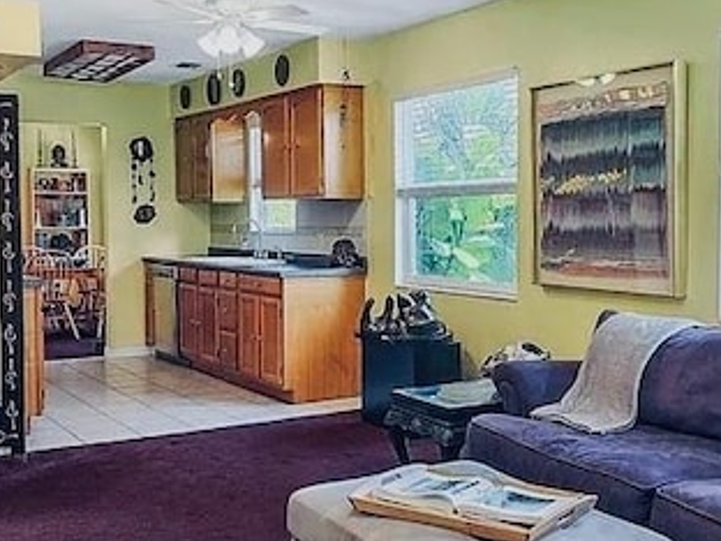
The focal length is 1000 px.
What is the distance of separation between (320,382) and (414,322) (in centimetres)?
114

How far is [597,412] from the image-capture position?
3.84 metres

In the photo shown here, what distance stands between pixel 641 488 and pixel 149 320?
22.1ft

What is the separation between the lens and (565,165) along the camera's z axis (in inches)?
200

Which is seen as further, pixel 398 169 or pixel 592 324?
pixel 398 169

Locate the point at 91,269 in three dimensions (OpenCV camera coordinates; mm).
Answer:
(-2434, -15, 9334)

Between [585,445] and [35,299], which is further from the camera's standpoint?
[35,299]

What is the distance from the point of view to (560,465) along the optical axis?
337cm

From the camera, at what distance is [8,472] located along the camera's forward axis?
5.00 m

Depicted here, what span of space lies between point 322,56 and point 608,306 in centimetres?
299

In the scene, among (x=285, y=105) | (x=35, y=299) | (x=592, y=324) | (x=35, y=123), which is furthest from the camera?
(x=35, y=123)

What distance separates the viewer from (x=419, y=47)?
6419 mm

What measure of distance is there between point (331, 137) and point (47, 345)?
384 cm

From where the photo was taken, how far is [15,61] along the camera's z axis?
20.1 feet

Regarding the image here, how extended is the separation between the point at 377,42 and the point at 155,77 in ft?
8.89

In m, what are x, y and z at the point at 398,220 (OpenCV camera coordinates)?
(0.26, -0.34, 6.71)

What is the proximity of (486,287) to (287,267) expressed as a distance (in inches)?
70.7

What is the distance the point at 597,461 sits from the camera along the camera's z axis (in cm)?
327

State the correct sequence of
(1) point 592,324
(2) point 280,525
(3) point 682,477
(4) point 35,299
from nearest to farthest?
(3) point 682,477 → (2) point 280,525 → (1) point 592,324 → (4) point 35,299

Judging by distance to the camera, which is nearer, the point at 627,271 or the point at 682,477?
the point at 682,477

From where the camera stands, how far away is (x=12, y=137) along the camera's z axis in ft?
17.1

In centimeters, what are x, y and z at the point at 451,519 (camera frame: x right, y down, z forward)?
(23, 63, 253)

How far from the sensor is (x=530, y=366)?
4.16 metres
